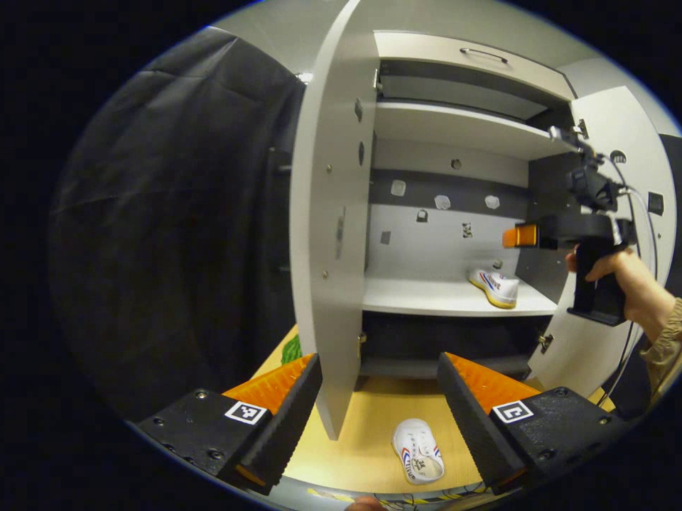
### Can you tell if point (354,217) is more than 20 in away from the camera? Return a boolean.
false

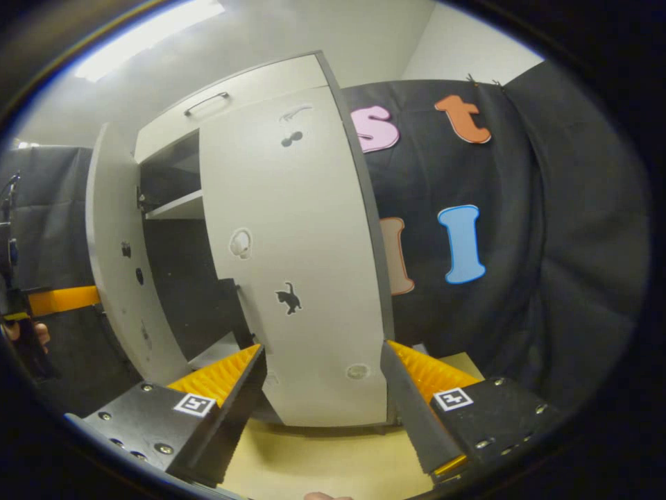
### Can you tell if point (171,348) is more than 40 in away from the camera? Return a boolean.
false

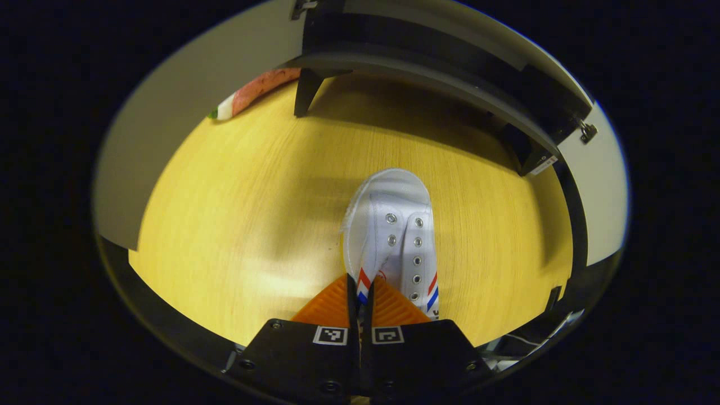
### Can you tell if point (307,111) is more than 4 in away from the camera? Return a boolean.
true

